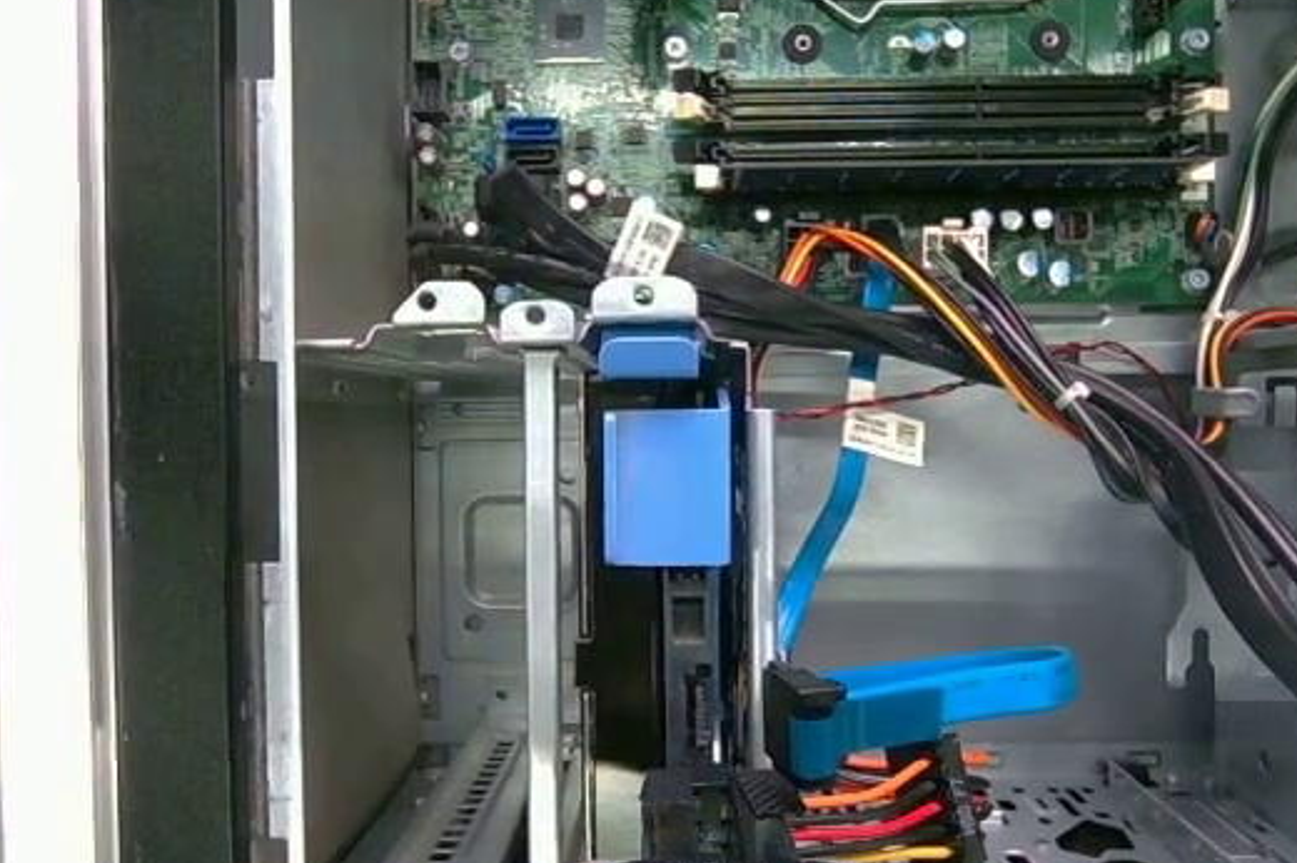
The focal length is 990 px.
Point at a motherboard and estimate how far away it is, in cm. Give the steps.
Pixel: (931, 36)
Edges: (415, 64), (1218, 64)
Apparent size = 1218 - 415 = 803 px
Actual size ≈ 24.4 cm
Depth = focal length * actual size / apparent size = 990 * 24.4 / 803 = 30.1 cm
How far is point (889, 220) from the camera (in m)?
0.29
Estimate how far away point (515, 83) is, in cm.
30.5
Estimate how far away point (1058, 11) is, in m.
0.30
